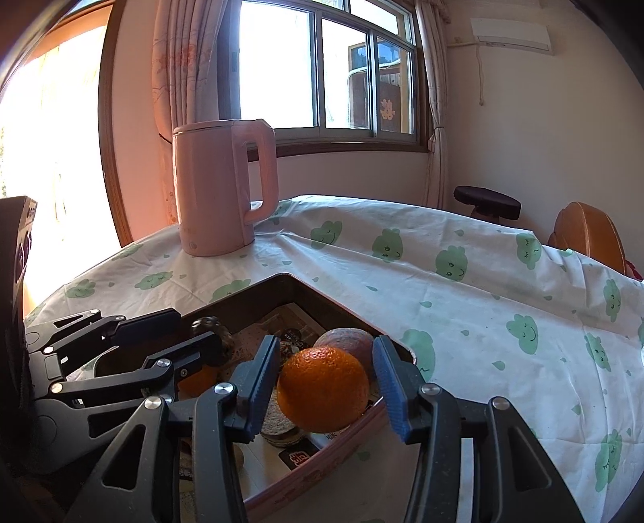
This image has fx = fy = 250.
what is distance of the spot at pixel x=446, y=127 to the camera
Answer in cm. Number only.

187.1

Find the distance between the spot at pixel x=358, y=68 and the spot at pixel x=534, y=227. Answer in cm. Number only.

198.4

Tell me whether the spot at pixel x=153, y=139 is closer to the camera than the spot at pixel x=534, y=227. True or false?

True.

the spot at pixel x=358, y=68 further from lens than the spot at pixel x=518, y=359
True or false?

True.

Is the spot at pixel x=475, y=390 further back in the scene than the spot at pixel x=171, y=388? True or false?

True.

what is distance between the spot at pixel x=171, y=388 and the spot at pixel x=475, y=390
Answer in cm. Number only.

20.3

